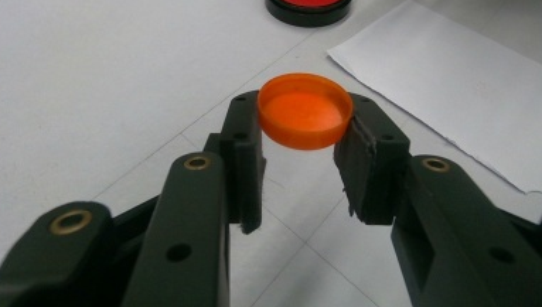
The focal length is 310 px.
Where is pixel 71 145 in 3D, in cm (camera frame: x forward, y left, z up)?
(17.1, 11.0, 0.5)

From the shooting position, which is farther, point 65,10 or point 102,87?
point 65,10

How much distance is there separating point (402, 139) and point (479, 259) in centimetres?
3.8

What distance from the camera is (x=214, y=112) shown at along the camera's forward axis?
0.603ft

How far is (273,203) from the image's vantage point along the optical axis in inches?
6.03

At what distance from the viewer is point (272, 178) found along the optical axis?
0.526 ft

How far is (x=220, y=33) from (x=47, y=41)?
12.1 centimetres

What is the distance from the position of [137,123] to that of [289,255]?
11.4 cm

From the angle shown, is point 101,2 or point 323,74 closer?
point 323,74

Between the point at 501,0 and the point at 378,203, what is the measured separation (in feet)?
0.868

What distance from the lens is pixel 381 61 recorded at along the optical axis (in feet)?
0.675

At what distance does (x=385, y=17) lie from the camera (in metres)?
0.232

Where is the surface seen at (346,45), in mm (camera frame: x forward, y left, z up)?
(214, -53, 76)

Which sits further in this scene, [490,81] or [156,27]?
[156,27]

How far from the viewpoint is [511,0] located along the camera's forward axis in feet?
0.803

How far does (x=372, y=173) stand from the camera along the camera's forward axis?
84 millimetres

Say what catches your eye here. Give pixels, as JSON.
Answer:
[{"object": "orange cap", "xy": [304, 109]}]

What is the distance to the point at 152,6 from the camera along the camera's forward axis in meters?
0.240
